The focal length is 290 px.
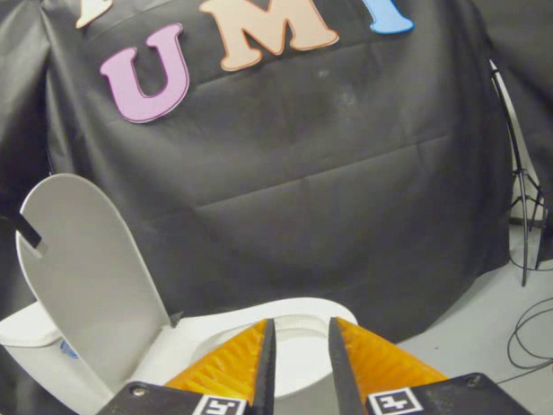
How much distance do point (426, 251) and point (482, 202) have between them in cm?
26.4

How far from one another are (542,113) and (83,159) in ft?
4.781

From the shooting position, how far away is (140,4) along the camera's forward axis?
658 millimetres

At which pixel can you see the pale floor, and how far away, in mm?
(485, 329), 541 mm

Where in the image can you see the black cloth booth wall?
(305,167)

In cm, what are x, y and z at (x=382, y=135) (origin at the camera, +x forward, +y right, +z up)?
(67.9, 26.9, 21.0)

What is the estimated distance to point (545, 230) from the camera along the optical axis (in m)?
0.626

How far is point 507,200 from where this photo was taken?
29.33 inches

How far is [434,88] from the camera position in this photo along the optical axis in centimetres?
64.9

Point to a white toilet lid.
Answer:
(90,275)

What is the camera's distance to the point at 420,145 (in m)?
0.673

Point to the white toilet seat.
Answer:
(310, 308)

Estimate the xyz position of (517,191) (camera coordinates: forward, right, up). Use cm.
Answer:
(75.4, 84.2, 4.8)

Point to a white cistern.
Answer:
[31, 333]

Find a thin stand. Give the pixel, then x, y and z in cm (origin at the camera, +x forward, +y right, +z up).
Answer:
(527, 197), at (71.6, 85.9, 2.4)

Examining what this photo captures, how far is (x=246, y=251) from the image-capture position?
0.732 metres

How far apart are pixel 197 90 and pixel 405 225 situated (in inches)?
27.13

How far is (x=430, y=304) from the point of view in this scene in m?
0.735

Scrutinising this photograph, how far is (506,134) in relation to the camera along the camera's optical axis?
2.279 ft

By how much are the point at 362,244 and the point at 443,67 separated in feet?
2.070
